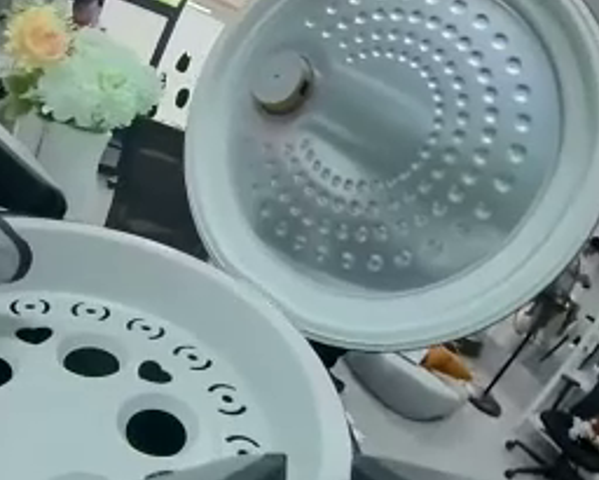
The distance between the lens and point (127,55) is 37.0cm.
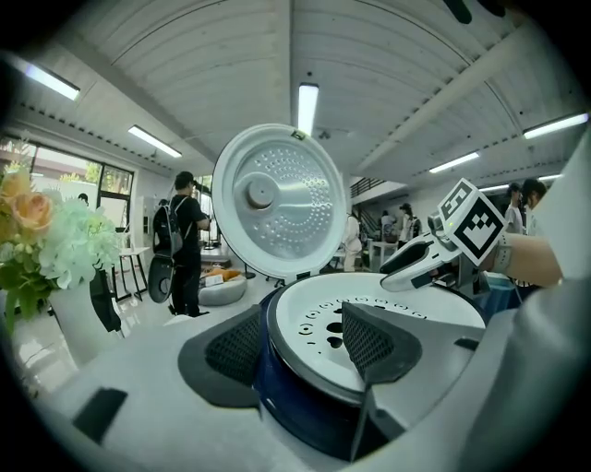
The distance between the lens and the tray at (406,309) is 16.6cm.
